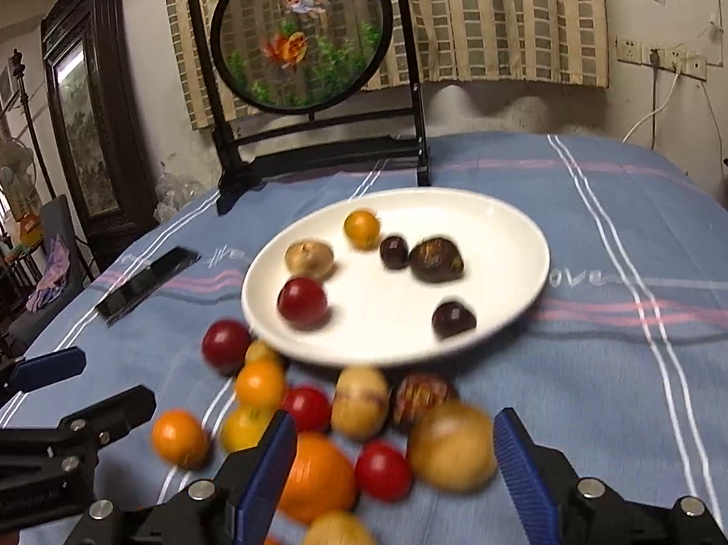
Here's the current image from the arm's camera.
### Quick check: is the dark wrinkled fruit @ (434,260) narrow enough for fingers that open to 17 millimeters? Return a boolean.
False

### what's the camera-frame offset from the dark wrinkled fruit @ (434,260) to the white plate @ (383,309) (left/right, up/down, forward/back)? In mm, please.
39 millimeters left, 39 millimeters down and 3 millimeters back.

